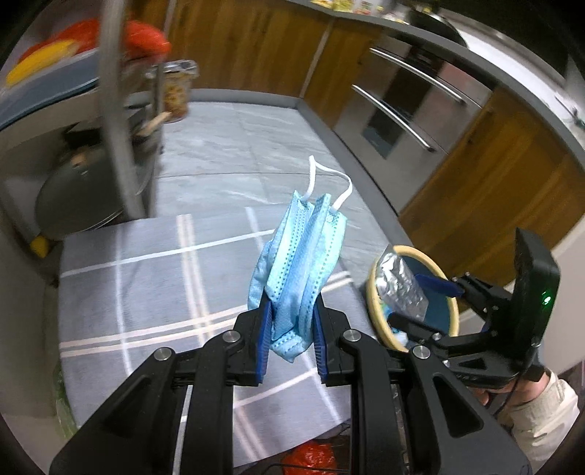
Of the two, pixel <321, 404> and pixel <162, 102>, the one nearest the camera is pixel <321, 404>.
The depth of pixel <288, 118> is 1264 millimetres.
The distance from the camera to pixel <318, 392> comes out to 260 millimetres.
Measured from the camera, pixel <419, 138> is 594 millimetres away.
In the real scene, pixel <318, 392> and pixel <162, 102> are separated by 930 millimetres, point to point.
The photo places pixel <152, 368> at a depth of 54 millimetres.
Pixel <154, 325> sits 249 millimetres from the camera.
